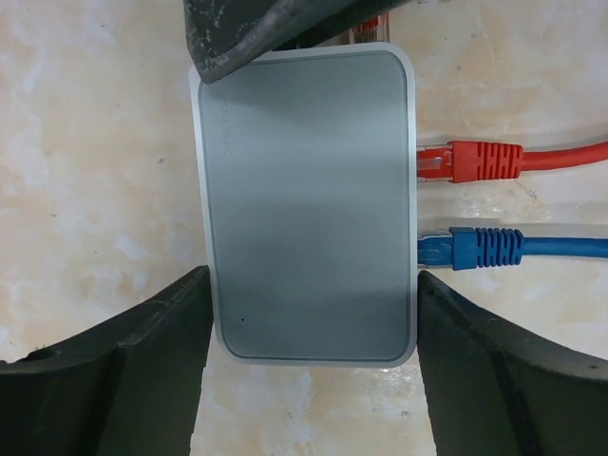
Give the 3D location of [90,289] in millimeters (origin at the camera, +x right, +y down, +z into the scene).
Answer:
(-91, 26, 175)

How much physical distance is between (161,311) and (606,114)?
0.493 feet

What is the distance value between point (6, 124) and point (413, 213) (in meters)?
0.164

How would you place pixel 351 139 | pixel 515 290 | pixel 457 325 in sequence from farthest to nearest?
pixel 515 290 > pixel 351 139 > pixel 457 325

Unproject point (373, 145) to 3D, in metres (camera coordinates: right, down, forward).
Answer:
(0.021, -0.025, 0.123)

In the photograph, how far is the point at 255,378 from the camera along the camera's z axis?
0.561ft

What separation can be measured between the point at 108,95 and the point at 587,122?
0.172 m

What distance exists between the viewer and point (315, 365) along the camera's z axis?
14.1 centimetres

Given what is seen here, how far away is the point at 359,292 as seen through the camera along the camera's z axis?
0.434ft

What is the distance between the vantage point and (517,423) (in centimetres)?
7.0

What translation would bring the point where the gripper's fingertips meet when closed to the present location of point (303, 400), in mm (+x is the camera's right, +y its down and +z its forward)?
(-3, 52, 20)

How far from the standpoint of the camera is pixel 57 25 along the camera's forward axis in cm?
15.6

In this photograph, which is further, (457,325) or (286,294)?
(286,294)

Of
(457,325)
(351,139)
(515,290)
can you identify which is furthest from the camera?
(515,290)

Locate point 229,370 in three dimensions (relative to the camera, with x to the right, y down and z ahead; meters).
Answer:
(-0.031, 0.060, 0.172)

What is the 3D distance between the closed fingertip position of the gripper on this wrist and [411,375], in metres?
0.056

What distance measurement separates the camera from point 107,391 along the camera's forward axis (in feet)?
0.237

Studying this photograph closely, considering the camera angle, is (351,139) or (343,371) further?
(343,371)

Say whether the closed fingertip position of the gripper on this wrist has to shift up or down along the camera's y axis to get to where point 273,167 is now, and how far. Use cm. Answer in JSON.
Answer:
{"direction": "up", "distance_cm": 3.8}

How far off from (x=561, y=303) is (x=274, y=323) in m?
0.104

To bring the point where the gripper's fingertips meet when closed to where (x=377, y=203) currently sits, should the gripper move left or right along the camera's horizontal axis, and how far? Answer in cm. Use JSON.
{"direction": "right", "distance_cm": 2.0}

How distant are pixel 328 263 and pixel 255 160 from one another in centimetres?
4.0

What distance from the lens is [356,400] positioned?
0.166 m

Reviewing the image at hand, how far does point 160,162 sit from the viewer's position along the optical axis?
16.0 cm

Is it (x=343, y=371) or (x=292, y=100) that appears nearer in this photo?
(x=292, y=100)

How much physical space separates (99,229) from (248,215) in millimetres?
76

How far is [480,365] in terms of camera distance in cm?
8.6
